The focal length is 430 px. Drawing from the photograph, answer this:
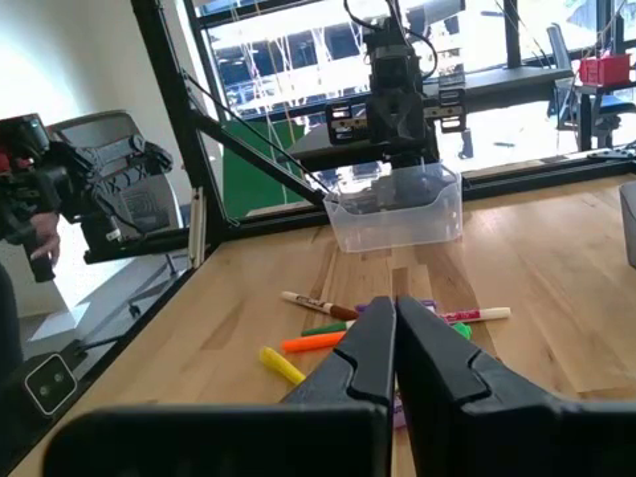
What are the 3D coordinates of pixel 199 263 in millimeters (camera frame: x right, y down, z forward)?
(-193, 40, 728)

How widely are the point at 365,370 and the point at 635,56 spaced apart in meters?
2.584

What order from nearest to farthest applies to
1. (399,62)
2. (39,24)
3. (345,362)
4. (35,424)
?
(345,362), (35,424), (399,62), (39,24)

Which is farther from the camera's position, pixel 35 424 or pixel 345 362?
pixel 35 424

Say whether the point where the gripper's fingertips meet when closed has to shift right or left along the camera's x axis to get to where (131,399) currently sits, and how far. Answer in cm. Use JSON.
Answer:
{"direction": "left", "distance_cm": 19.5}

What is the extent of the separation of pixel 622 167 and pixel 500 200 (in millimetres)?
210

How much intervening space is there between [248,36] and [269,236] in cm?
316.7

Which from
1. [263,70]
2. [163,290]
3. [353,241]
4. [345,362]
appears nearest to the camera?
[345,362]

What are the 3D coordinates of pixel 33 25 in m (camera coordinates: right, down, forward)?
(-1.833, -1.378, 2.953)

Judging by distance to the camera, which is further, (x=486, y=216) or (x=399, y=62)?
(x=486, y=216)

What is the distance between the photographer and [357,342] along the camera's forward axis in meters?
0.077

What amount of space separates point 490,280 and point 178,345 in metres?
0.357

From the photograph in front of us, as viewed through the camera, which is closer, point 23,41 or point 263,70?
point 23,41

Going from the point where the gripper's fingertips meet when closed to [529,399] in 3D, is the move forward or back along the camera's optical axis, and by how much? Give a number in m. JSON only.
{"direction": "back", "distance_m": 0.051}

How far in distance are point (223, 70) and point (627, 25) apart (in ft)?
10.214

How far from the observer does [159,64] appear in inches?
27.78

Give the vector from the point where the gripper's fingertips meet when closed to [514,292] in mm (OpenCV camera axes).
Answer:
(184, 37, 324)

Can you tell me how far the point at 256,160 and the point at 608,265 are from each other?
54.8 centimetres

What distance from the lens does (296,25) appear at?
133.99 inches

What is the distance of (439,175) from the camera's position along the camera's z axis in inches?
24.81

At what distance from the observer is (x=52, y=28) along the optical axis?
308.4 centimetres

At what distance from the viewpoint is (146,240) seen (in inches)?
34.32

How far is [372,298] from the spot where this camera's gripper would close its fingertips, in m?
0.389

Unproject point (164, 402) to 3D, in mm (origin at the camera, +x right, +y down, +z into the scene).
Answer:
(-139, 150, 406)

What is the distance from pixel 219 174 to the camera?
0.816 m

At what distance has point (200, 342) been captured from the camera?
0.492 meters

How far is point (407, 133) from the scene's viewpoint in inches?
20.52
